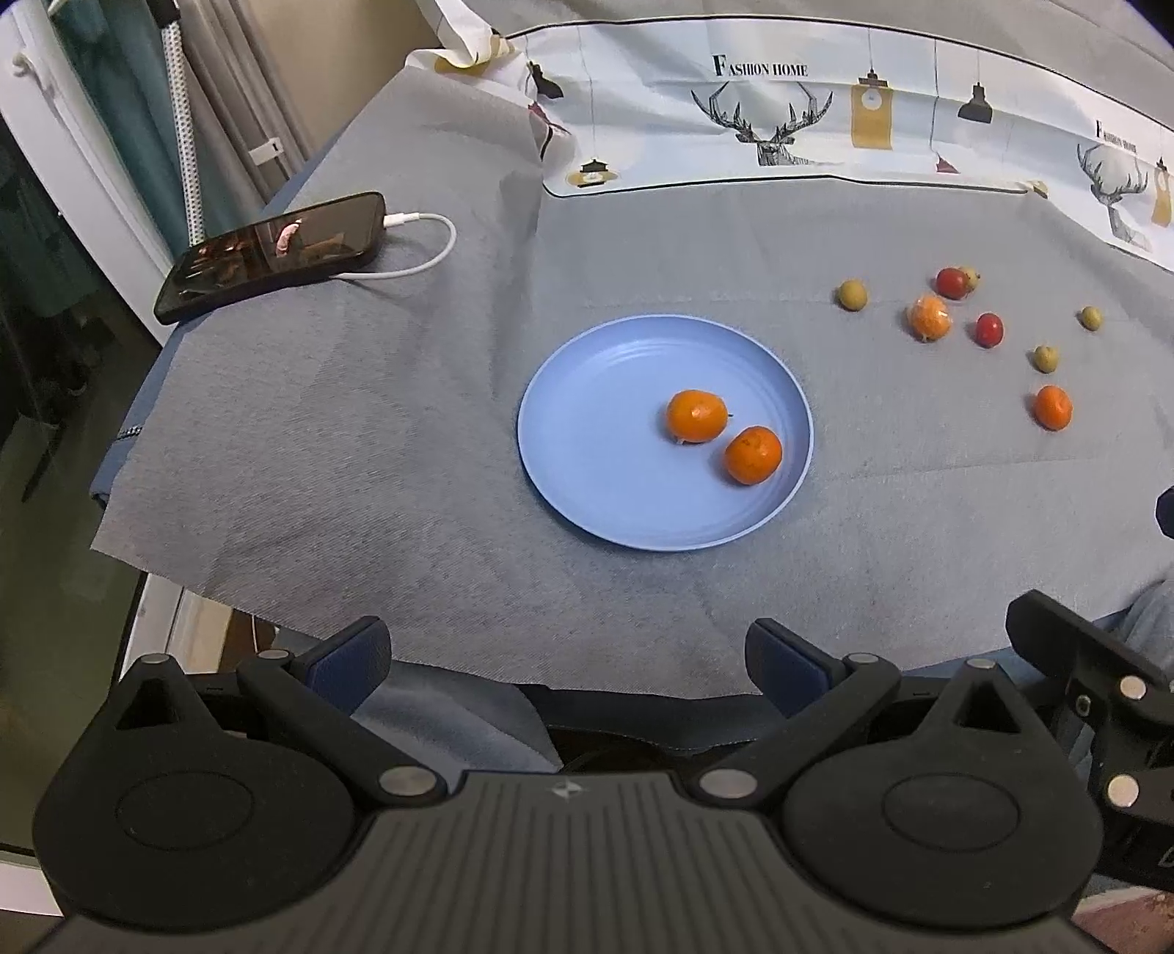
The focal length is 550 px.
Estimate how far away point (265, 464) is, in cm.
22.9
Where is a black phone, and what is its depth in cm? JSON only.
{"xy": [303, 246], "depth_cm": 28.2}
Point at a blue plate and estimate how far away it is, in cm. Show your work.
Pixel: (601, 455)
Edge pixels: (518, 432), (812, 432)
Size in pixels = 812 − 518 = 294 px
Real size ≈ 20.0 cm
Depth = focal length × real size / size in pixels = 550 × 20.0 / 294 = 37.4 cm
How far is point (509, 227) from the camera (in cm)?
42.3
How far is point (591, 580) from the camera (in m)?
0.327
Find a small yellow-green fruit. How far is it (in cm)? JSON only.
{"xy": [853, 296], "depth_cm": 42.0}
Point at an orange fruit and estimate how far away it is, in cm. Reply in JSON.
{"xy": [756, 452], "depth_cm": 32.5}
